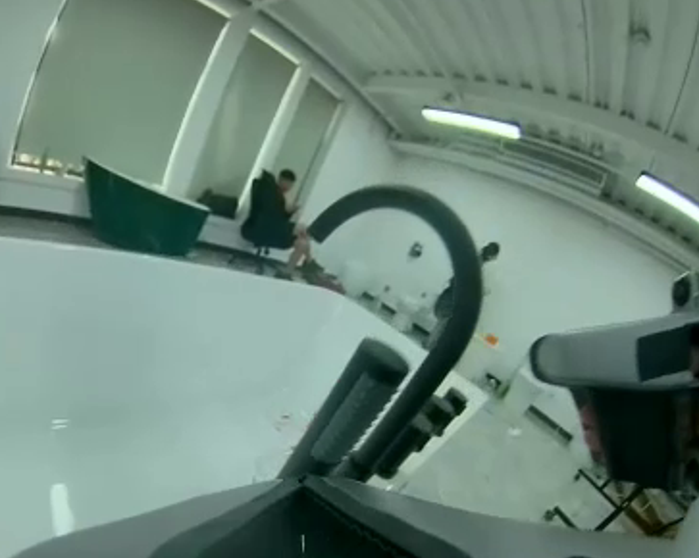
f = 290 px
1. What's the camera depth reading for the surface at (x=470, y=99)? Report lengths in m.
2.87
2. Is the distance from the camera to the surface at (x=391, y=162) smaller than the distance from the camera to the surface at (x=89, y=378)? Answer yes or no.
No.
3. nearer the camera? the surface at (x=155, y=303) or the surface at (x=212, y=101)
surface at (x=155, y=303)
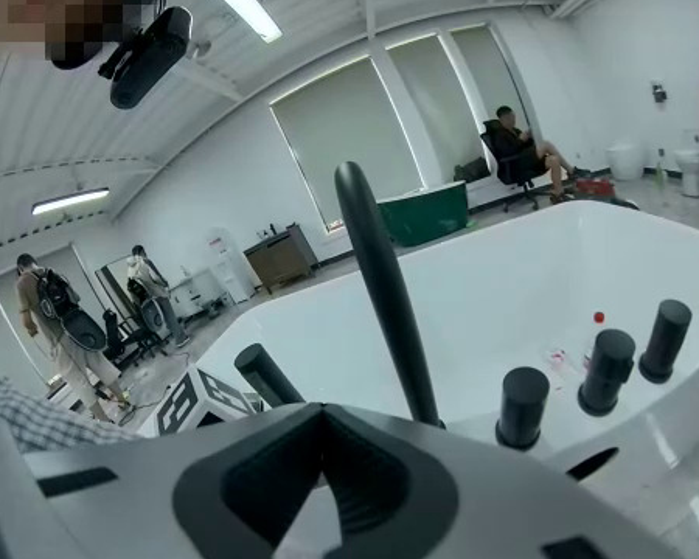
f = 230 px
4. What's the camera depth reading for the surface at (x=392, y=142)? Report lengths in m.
2.92
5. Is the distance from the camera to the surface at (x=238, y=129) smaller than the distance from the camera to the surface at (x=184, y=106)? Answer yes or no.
No.
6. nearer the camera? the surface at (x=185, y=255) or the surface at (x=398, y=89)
surface at (x=398, y=89)
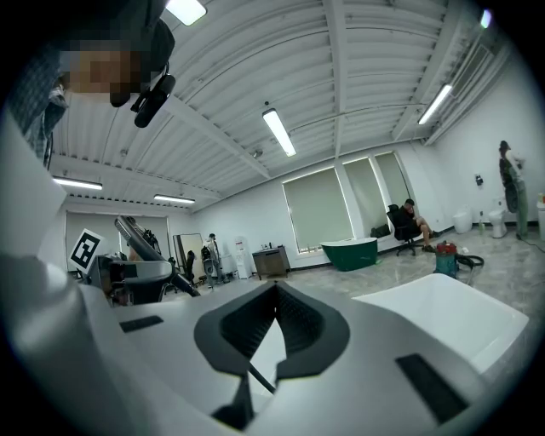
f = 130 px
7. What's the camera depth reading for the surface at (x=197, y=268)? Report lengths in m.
3.82
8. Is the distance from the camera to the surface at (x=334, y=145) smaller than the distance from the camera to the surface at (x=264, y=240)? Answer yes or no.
Yes.
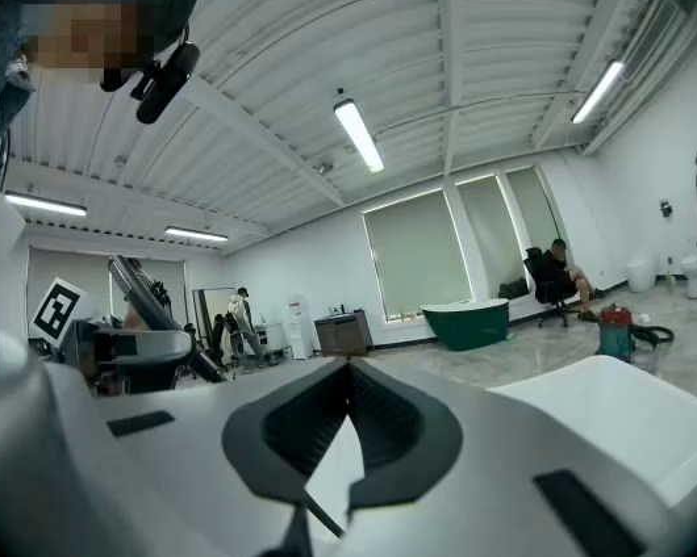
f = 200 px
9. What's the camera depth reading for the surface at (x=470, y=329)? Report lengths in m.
2.34
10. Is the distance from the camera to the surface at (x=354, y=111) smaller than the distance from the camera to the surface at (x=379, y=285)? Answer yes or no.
Yes.
